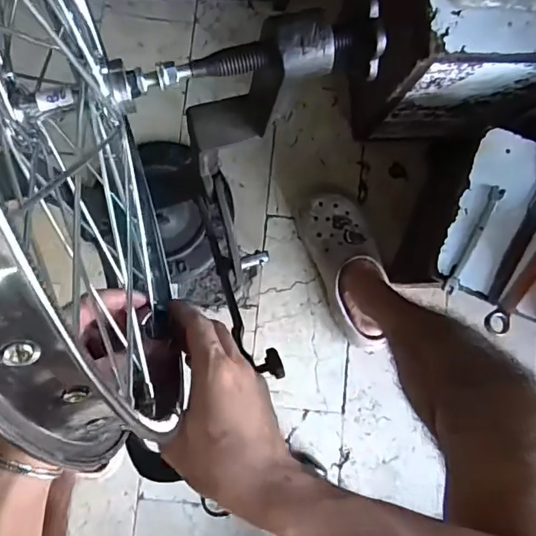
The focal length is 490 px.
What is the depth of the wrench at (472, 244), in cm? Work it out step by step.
Edge pixels: (499, 187), (446, 294)
Real size parallel to the image plane ≈ 13.4 cm
Apparent size = √((499 - 446)² + (294 - 187)²) = 119 px
Depth = focal length × real size / apparent size = 490 × 13.4 / 119 = 55.2 cm
